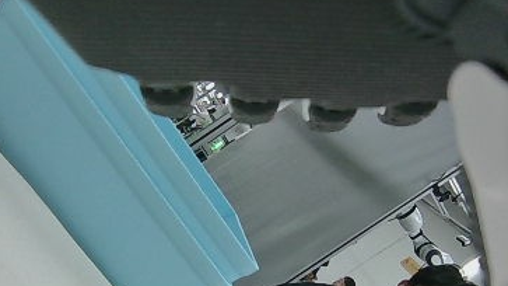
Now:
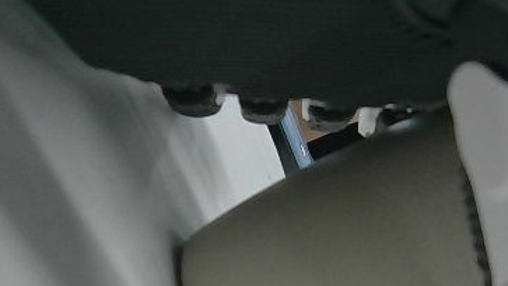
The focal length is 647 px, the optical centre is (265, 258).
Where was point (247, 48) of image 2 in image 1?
on the gripper
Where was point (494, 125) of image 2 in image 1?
moved
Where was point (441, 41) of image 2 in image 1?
on the gripper
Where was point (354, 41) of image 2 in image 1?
on the gripper
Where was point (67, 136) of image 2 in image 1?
out of view
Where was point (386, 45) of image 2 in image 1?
on the gripper
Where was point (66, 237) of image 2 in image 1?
out of view
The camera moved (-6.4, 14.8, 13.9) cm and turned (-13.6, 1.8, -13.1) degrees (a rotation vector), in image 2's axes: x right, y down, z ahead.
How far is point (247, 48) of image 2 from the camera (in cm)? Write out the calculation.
Match in image 1: it moves with the camera, so can't triangulate
Depth ≈ 9.4 cm
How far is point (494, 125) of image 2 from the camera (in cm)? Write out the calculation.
Match in image 1: it moved, so can't triangulate
Depth ≈ 7.8 cm
